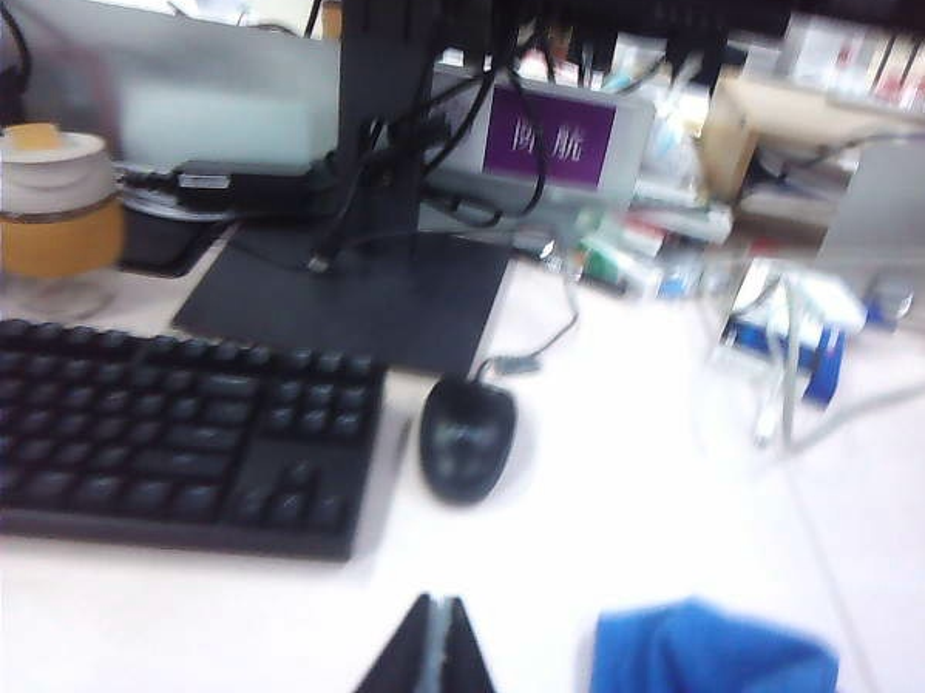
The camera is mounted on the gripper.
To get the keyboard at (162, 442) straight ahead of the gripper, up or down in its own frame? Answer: down
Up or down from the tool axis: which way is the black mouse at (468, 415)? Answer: down
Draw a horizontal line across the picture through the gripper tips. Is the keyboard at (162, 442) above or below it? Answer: above
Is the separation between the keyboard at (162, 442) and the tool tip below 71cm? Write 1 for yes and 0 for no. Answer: 1
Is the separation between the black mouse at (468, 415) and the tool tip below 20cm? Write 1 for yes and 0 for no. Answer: 0
